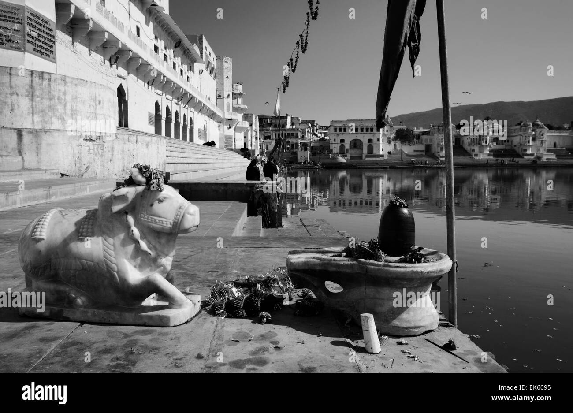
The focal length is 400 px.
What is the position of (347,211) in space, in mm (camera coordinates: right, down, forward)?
(3014, 263, 19703)

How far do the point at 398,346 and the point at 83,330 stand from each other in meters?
2.22

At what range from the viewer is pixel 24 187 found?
8539mm

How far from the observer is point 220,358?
2406mm

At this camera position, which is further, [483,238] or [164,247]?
[483,238]

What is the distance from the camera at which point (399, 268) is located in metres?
2.89

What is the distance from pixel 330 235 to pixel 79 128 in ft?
28.7

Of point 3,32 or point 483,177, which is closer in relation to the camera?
point 3,32

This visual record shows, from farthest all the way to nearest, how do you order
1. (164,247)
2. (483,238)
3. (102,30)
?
(102,30)
(483,238)
(164,247)

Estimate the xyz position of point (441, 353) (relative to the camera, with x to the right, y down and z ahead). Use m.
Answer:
(1.09, 1.03, 2.77)

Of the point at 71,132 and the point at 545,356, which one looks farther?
the point at 71,132

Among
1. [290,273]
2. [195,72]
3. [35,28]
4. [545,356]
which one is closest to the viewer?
[290,273]

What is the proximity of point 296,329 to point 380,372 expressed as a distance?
784 millimetres

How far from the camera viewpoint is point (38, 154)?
11.6 meters

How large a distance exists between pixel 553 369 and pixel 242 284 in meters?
3.49

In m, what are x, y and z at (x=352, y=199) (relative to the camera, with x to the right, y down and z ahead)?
(4.23, -0.42, 25.41)

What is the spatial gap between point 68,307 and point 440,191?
31005 mm

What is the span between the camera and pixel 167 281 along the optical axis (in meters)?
3.01

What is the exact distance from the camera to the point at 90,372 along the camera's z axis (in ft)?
7.18

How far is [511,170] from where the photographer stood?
77562 mm

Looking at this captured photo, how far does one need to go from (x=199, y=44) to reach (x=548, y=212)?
141 feet

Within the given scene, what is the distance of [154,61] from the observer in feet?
90.6

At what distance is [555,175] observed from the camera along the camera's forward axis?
57.8 metres
